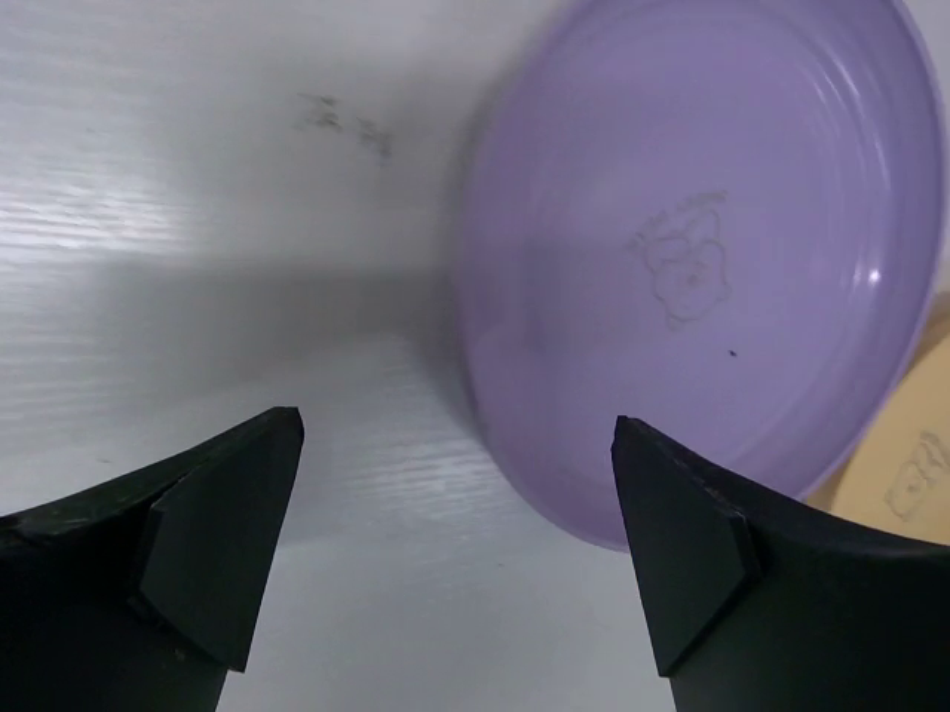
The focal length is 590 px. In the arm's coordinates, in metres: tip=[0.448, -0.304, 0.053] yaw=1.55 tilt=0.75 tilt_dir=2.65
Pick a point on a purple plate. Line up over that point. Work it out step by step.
Purple plate: pixel (704, 215)
Going straight down, the gripper lands at: (410, 389)
Gap right in the image ≈ 0.109 m
Gap up in the image ≈ 0.054 m
Image right, in the arm's axes = (cos(yaw), sin(yaw)) = (cos(1.55), sin(1.55)) = (0.021, 1.000)
Image up, in the arm's axes = (-sin(yaw), cos(yaw)) = (-1.000, 0.021)
Move = gap right × image right + gap up × image up = 0.109 × (0.021, 1.000) + 0.054 × (-1.000, 0.021) = (-0.052, 0.110) m
New position = tip + move = (0.448, -0.304) + (-0.052, 0.110) = (0.396, -0.194) m
Length of the move = √((-0.052)² + 0.110²) = 0.122 m
Lined up already (within 0.02 m)? 0.122 ≥ 0.02, so no
